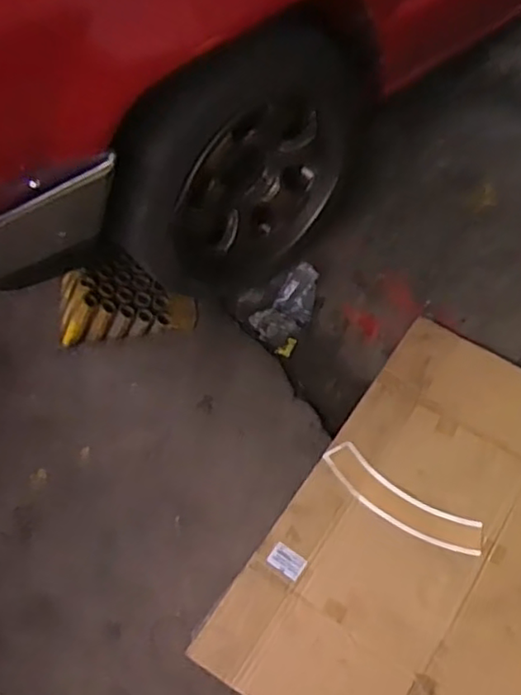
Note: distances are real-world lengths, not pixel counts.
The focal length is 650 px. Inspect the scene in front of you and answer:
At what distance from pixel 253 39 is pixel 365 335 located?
718 mm

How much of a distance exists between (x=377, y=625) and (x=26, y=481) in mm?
859

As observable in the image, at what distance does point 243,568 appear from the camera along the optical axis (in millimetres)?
1359

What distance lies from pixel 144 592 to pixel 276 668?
325 mm

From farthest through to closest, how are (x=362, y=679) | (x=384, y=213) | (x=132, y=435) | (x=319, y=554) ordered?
(x=384, y=213), (x=132, y=435), (x=319, y=554), (x=362, y=679)

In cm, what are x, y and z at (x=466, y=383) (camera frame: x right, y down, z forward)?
(52.1, 9.3, 159.8)

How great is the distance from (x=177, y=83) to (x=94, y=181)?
227 mm

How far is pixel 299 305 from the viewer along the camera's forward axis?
1.742 m

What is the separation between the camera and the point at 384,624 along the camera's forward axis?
4.301 ft

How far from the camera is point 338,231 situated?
1.800 m

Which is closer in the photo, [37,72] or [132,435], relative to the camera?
[37,72]

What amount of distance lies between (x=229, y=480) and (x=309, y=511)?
19.5 centimetres

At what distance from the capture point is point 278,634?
1.306m

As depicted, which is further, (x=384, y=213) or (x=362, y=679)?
(x=384, y=213)

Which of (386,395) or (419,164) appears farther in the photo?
(419,164)

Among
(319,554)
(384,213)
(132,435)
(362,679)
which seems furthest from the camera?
(384,213)

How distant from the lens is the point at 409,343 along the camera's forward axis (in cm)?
165.3

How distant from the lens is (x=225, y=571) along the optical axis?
4.488 feet

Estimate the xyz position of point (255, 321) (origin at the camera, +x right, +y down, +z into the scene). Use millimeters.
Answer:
(-7, -60, 1722)

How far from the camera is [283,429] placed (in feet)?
5.200

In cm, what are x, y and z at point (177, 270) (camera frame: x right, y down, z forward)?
(-17.5, -16.0, 149.8)

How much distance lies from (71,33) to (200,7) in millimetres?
330

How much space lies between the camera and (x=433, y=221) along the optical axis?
5.957 ft
